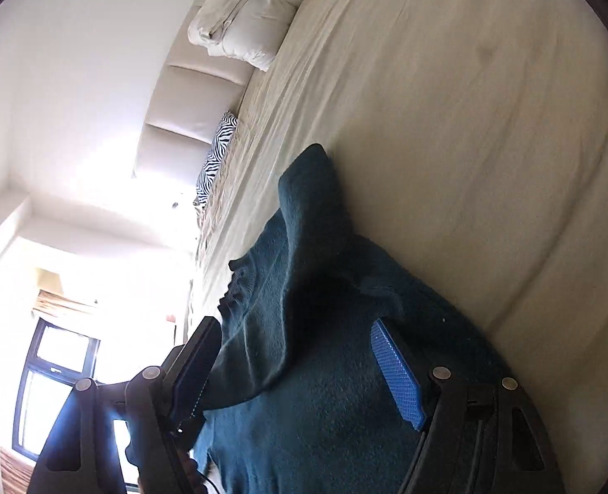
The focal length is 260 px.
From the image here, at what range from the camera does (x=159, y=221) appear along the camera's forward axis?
218.4 cm

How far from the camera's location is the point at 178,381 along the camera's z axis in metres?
0.067

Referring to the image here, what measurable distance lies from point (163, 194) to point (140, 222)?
1.424ft

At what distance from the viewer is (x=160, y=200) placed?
204.6 cm

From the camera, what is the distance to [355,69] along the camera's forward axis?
248 millimetres

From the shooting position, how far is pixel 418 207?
14.1cm

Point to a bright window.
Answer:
[53, 380]

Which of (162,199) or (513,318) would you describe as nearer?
(513,318)

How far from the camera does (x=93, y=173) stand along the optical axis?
1.669 metres

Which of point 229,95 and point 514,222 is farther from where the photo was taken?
point 229,95

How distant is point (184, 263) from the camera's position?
7.983 ft

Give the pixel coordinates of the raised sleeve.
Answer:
(303, 234)

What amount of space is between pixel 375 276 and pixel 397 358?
65 millimetres

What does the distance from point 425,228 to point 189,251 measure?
2655mm

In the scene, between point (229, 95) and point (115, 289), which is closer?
point (229, 95)

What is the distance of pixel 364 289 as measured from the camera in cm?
15.2

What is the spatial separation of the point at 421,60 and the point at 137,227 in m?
2.660

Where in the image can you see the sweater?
[303, 443]

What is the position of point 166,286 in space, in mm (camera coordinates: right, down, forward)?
(-1315, 372, 2214)

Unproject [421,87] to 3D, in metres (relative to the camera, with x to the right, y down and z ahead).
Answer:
(0.088, -0.120, 0.153)
